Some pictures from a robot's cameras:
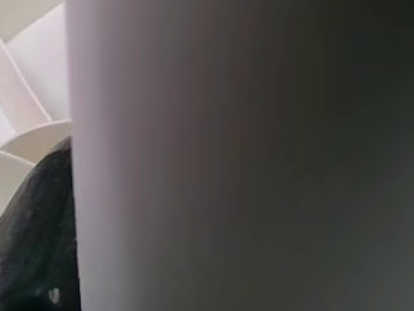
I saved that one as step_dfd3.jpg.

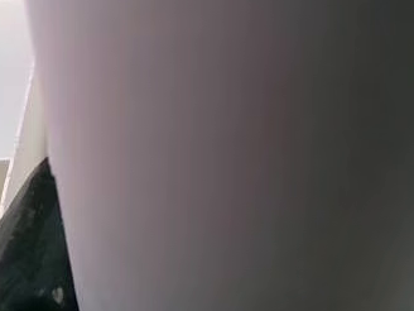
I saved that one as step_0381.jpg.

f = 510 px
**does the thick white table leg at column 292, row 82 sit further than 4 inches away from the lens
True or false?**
false

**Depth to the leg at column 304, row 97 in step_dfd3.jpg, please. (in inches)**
about 1.8 inches

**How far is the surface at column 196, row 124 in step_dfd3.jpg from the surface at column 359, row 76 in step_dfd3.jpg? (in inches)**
about 0.6 inches

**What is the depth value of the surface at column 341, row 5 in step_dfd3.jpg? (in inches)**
about 1.6 inches

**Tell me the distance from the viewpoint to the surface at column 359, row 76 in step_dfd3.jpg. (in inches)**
about 1.8 inches

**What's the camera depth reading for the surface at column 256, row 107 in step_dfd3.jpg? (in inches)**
about 1.8 inches

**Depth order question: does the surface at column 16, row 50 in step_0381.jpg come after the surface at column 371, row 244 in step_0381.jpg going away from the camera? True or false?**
true

